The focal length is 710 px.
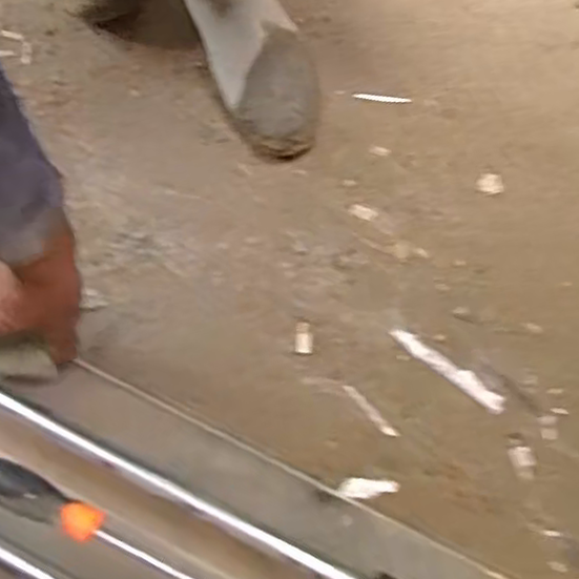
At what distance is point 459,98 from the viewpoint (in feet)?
2.473

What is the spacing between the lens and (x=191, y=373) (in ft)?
2.433

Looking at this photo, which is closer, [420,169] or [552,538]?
[552,538]

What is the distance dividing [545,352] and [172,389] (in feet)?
1.217

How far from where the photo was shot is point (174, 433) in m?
0.688

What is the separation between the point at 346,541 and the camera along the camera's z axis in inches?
26.08

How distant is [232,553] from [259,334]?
0.652 ft

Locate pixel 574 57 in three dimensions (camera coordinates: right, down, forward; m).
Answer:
(0.323, -0.263, 0.751)

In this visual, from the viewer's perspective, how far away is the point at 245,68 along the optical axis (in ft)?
2.421

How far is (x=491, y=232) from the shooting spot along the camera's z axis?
2.392 feet

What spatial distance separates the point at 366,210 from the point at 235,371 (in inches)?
8.26

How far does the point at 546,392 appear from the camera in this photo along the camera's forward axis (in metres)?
0.698

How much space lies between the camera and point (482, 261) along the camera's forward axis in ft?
2.375

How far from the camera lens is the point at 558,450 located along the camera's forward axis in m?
0.689

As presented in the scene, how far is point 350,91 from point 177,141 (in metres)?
0.202

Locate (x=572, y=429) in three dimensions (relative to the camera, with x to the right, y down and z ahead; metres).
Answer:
(0.277, 0.137, 0.689)

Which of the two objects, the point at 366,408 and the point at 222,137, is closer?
the point at 366,408

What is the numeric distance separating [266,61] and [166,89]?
0.483 feet

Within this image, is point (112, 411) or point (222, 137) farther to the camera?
point (222, 137)

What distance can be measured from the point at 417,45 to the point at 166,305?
0.398 m

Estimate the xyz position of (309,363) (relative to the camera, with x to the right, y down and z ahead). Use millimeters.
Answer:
(22, 71, 732)
